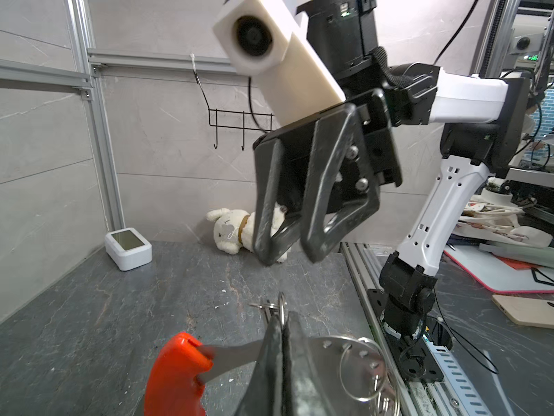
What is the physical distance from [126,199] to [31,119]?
0.969ft

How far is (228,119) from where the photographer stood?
2.134 feet

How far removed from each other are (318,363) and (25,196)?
0.672m

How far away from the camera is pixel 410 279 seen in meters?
0.402

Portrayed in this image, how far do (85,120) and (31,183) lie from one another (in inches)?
8.05

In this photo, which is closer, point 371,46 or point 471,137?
point 371,46

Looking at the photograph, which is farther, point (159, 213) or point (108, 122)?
point (159, 213)

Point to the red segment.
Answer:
(176, 374)

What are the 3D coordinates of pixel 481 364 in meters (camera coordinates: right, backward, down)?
(0.368, -0.418, 0.263)

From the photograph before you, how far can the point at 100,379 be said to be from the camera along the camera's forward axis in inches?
14.94

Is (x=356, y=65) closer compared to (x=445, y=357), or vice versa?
(x=356, y=65)

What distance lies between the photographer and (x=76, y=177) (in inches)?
24.43

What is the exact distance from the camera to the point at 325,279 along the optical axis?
2.004 ft

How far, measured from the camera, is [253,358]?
0.115 m

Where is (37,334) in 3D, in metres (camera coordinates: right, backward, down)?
(-0.426, -0.442, 0.210)

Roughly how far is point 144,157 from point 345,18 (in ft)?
2.259

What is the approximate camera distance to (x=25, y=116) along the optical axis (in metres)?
0.490

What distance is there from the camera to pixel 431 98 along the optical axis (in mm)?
245
